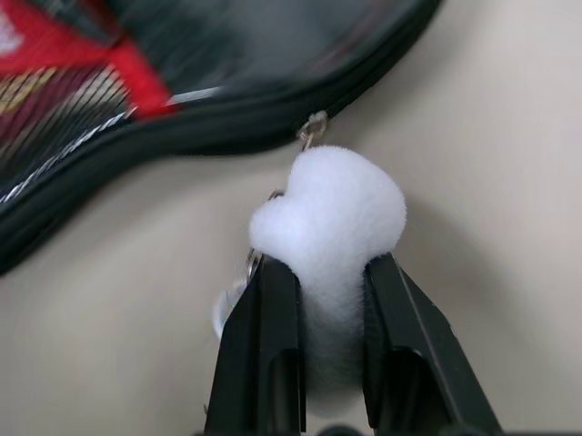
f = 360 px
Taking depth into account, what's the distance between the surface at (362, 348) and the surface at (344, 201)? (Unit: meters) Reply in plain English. Between the surface at (362, 348) and the surface at (344, 201), the distance is 0.030 m.
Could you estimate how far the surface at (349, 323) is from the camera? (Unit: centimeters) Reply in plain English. The estimated depth of the surface at (349, 323) from the camera is 7.1 cm.
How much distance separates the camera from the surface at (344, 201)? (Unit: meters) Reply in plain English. Seen from the camera, the surface at (344, 201) lies at a depth of 0.073 m.
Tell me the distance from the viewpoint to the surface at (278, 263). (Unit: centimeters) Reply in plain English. The surface at (278, 263) has a depth from the camera of 7.3 cm.
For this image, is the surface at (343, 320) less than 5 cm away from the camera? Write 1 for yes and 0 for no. 0
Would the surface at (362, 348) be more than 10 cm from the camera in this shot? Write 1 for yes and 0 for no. 0
